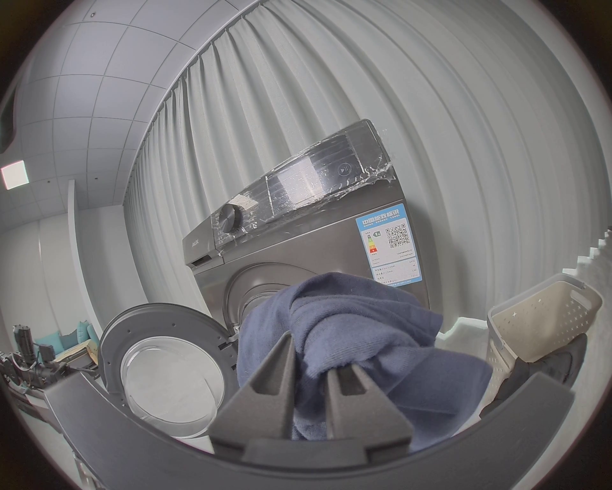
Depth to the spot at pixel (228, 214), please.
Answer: 30.7 centimetres
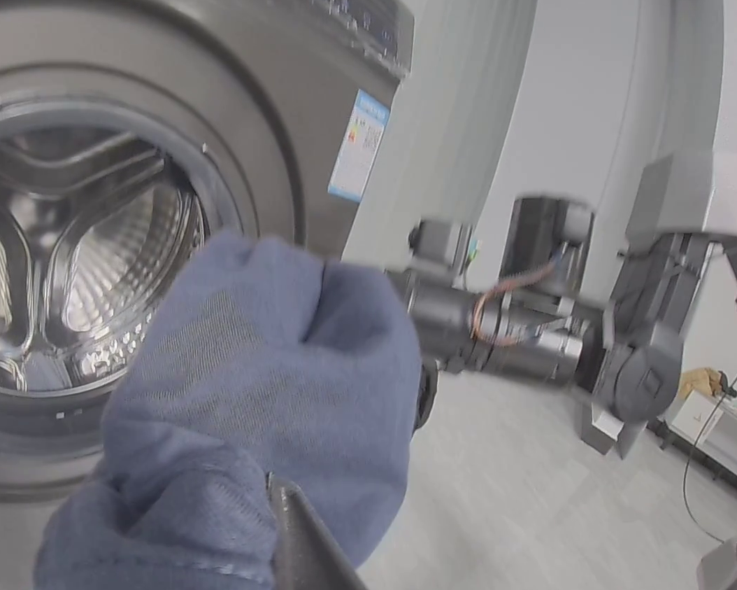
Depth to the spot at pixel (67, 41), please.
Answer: 14.0 centimetres
